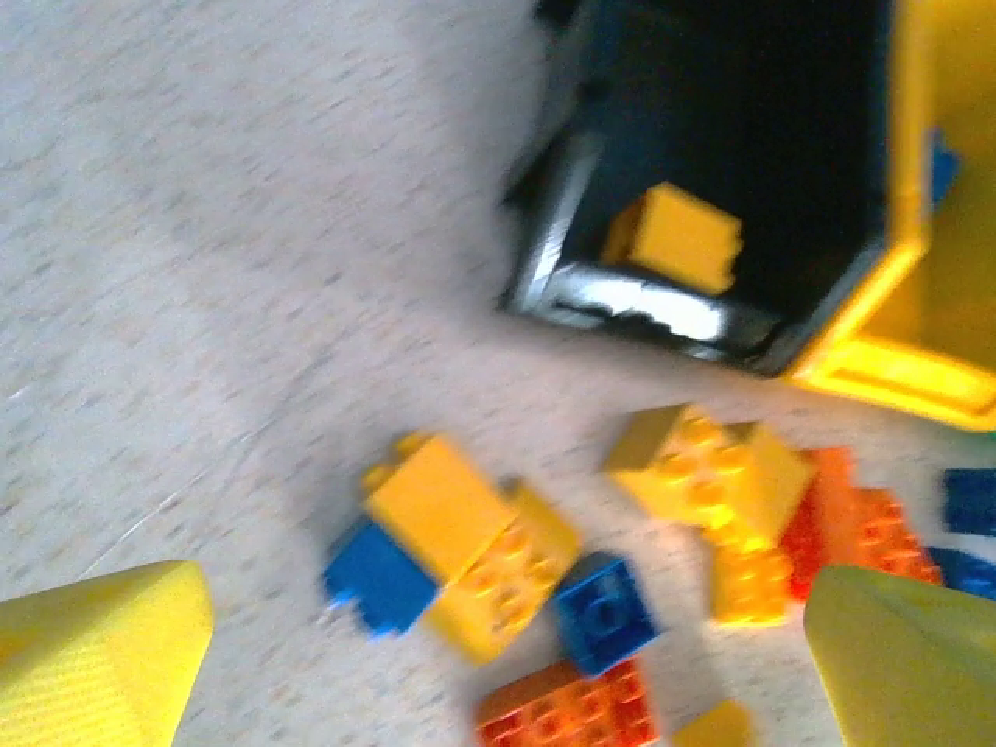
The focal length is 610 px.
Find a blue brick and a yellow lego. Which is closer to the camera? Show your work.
Blue brick: at (970, 509), depth ≈ 28.8 cm
Yellow lego: at (673, 234), depth ≈ 23.1 cm
Compare the depths: 23.1 < 28.8
Answer: yellow lego
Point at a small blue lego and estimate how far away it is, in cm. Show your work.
Pixel: (603, 618)
Endpoints: (561, 630), (638, 594)
Size in the image = √((638 - 561)² + (630 - 594)²) = 85 px
True size ≈ 3.1 cm
Distance = focal length · true size / size in the image = 610 · 3.1 / 85 = 22.2 cm
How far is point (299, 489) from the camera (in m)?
0.209
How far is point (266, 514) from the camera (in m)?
0.205
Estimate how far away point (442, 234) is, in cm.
23.9
